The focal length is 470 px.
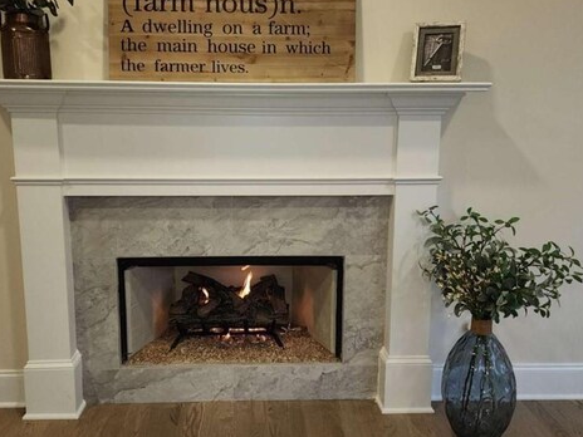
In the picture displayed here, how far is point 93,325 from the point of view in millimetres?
2028

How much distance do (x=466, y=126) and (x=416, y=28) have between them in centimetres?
47

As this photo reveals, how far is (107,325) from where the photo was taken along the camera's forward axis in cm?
203

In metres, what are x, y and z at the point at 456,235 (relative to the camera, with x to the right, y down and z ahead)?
(0.66, 0.06, 1.92)

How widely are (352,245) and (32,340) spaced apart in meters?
1.40

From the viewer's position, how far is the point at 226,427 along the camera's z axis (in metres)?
1.95

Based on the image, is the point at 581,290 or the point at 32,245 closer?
the point at 32,245

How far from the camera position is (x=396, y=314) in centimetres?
206

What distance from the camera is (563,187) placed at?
211 centimetres

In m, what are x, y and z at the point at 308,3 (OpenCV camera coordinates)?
(0.07, -0.87, 1.85)

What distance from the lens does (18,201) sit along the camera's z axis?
6.03ft

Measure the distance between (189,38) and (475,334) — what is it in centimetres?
160

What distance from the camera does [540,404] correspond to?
221 cm

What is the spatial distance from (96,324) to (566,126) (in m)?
2.19

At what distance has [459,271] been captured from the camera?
5.94 ft

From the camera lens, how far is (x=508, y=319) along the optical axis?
7.26 ft

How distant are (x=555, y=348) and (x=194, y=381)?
5.38ft

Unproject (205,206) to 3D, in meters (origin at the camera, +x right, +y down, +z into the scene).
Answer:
(-0.36, -0.05, 1.97)

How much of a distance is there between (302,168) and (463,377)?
100cm
